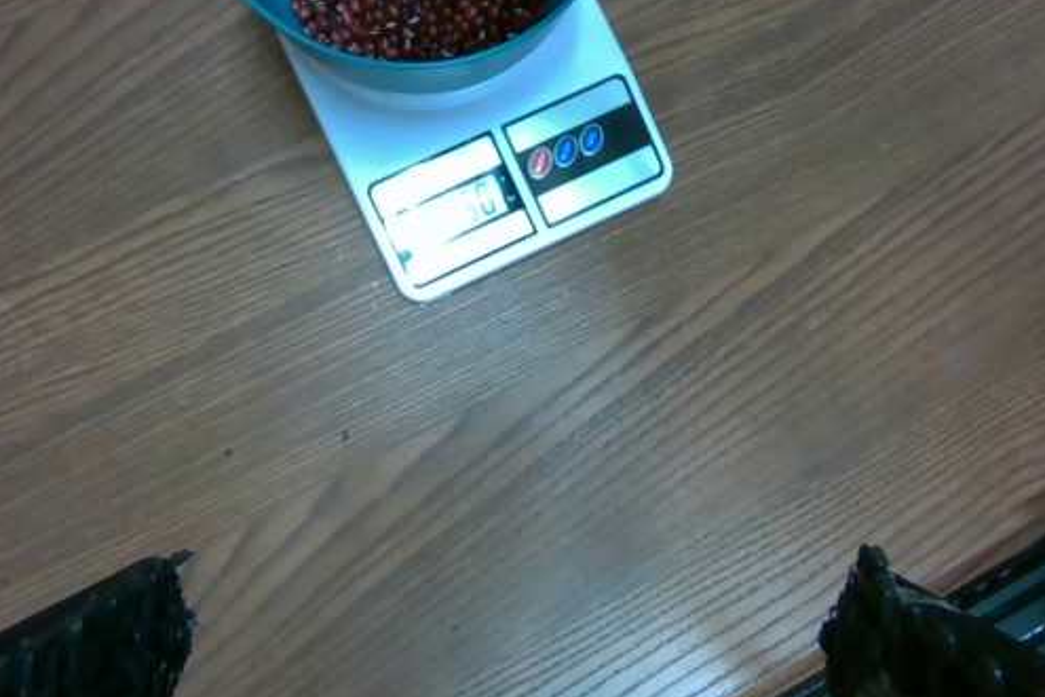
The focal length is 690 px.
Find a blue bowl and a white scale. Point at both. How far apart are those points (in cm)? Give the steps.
Blue bowl: pixel (459, 72), depth ≈ 27.5 cm
White scale: pixel (490, 165), depth ≈ 33.9 cm
Difference across the image ≈ 2.2 cm
Depth difference = 33.9 − 27.5 = 6.4 cm
Total distance = √(difference across the image² + depth difference²) = √(2.2² + 6.4²) = 6.8 cm
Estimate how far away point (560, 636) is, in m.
0.345
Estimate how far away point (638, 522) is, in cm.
35.1
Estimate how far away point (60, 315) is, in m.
0.339
